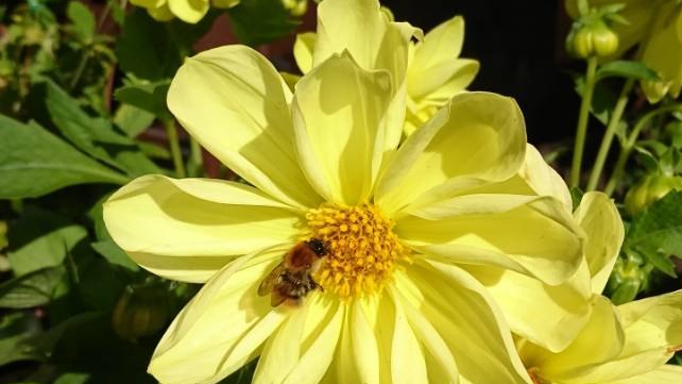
Q1. Edge to edge, how wide is the yellow flower petal at pixel (x=194, y=223)? [cm]
A1. 1.9 cm.

Q2. Is the flower center disc at pixel (x=355, y=248)'s width under 4 cm? Return a boolean.
A2. True

Q3. Which object is bigger overall: the yellow flower petal at pixel (x=194, y=223) or the bee fuzzy body at pixel (x=294, y=273)?
A3. The yellow flower petal.

Q4. Give me the direct distance from the green stem at pixel (x=582, y=122) to the bee fuzzy body at pixel (x=294, y=273). [cm]
A4. 10.0 cm.

Q5. The yellow flower petal at pixel (x=194, y=223) to the flower center disc at pixel (x=355, y=248), how far? [cm]
A5. 3.0 cm.

